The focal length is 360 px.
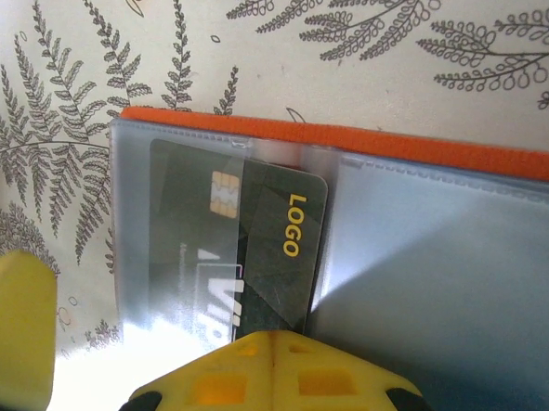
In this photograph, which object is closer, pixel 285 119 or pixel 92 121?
pixel 285 119

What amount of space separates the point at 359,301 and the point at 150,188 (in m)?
0.07

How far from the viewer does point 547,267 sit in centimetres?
6.5

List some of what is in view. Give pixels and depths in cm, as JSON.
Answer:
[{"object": "open card holder", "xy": [359, 145], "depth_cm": 8.2}, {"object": "black credit card", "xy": [280, 235], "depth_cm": 9.2}]

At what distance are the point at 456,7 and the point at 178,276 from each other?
100 mm

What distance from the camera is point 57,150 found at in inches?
5.70

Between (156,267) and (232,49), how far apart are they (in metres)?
0.07

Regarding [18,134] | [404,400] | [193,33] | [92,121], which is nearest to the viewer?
[404,400]

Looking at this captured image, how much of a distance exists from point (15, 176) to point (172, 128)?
4.33 inches

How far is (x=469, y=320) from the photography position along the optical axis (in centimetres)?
7.3

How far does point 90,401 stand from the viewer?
0.17 m

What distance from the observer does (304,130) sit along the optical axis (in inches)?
3.47

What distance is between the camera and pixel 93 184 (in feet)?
0.45

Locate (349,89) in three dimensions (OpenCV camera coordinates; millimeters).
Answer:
(17, -26, 82)

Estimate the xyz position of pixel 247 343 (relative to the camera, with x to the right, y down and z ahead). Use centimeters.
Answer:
(-0.6, 3.1, 8.1)

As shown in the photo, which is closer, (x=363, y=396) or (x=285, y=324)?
(x=363, y=396)

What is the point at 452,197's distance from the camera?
71mm

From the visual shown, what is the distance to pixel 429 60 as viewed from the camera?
0.240 feet
